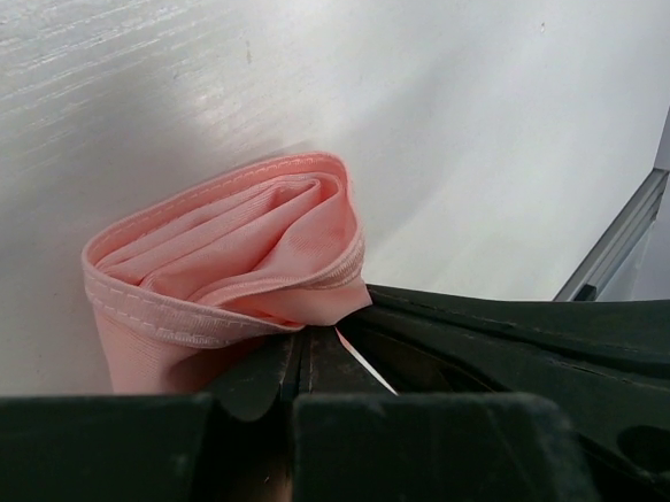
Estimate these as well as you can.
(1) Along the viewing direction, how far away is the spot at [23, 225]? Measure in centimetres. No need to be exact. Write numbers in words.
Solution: nine centimetres
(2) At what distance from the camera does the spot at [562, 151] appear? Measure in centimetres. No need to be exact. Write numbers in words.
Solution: twenty-nine centimetres
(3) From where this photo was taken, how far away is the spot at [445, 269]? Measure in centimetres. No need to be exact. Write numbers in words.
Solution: twenty-three centimetres
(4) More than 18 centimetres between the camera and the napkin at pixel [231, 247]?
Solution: no
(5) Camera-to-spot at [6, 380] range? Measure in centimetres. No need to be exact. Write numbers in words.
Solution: ten centimetres
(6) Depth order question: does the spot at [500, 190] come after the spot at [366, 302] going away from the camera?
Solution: yes
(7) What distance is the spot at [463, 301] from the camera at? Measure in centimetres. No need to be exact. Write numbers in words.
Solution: eleven centimetres
